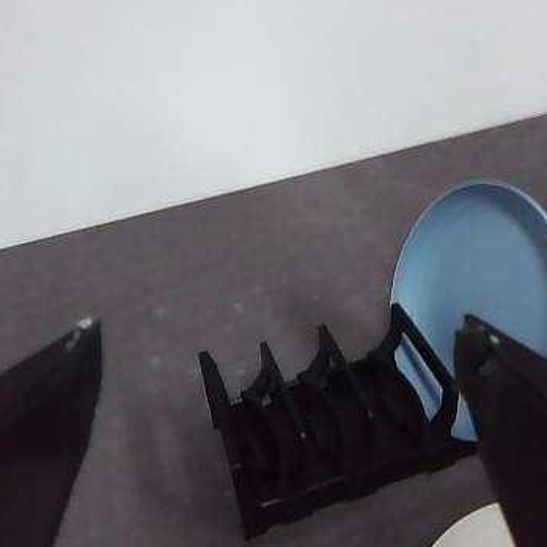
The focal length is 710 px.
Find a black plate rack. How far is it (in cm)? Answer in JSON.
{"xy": [316, 439], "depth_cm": 57.5}
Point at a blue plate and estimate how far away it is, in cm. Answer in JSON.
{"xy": [483, 255], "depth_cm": 59.1}
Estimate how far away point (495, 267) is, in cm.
57.7
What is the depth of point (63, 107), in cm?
83.3
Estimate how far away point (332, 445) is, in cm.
56.9
